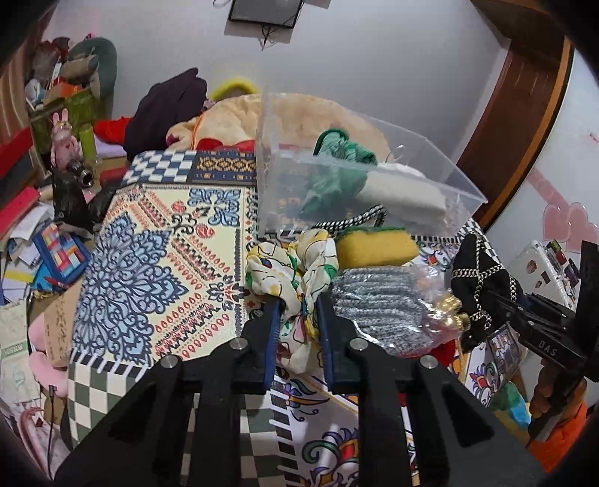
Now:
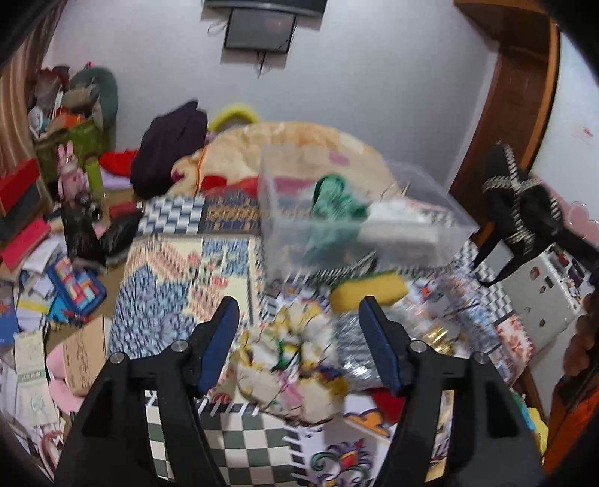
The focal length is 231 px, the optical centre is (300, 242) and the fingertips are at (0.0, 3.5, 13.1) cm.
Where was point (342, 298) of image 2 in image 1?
[348, 250]
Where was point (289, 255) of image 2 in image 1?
[286, 205]
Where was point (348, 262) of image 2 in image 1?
[352, 216]
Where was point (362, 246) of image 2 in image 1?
[366, 204]
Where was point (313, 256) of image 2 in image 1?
[312, 209]
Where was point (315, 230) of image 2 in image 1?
[316, 178]
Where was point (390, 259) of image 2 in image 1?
[394, 222]
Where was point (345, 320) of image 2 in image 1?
[349, 277]
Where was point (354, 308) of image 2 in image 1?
[360, 265]
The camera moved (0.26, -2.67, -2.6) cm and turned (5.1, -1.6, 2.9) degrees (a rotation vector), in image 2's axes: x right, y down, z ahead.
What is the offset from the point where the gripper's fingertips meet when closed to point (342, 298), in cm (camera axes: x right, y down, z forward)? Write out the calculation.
Same point in image 1: (348, 250)
Lens distortion: small
Corrected for the turn = (348, 250) rotated by (-5.1, 1.6, -2.9) degrees = (356, 268)
Parallax in y = 268 - 298 = -30 px
Pixels from centre = 268 - 242 = 26 px
Depth = (focal length · move down - pixels from centre · move ahead) / parallax = (231 · (-2.67) - 26 · (-2.6)) / (-30) = (-616.77 - (-67.6)) / (-30) = -549.17 / (-30) = 18.3 cm
Right of the camera ≈ 3.5 cm
Down from the camera ≈ 4.6 cm
Offset = (right, down, depth) - fingertips = (3.5, 4.6, 18.3) - (0.0, 3.5, 13.1) = (3.5, 1.1, 5.2) cm
If I closed now, would that point be between the fingertips? no
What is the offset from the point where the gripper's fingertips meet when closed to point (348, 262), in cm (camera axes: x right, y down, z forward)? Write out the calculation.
Same point in image 1: (352, 216)
Lens distortion: small
Corrected for the turn = (352, 216) rotated by (-5.1, 1.6, -2.9) degrees = (358, 234)
Parallax in y = 234 - 262 = -28 px
Pixels from centre = 234 - 242 = -8 px
Depth = (focal length · move down - pixels from centre · move ahead) / parallax = (231 · (-2.67) - (-8) · (-2.6)) / (-28) = (-616.77 - 20.8) / (-28) = -637.57 / (-28) = 22.8 cm
Right of the camera ≈ 4.9 cm
Down from the camera ≈ 2.1 cm
Offset = (right, down, depth) - fingertips = (4.9, 2.1, 22.8) - (0.0, 3.5, 13.1) = (4.9, -1.4, 9.7) cm
If I closed now, would that point be between the fingertips? no
